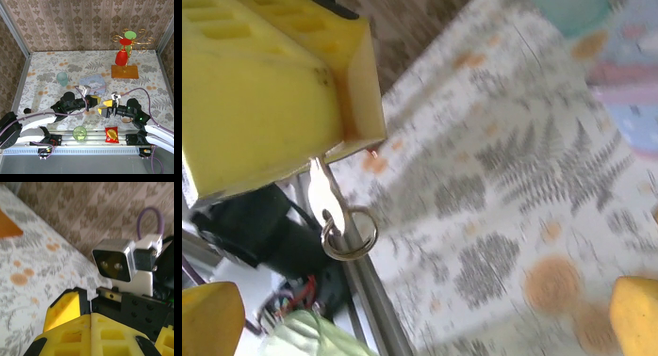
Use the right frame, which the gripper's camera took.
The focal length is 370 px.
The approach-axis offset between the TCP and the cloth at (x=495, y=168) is 25 cm.
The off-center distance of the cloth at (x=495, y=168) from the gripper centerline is 7 cm right.
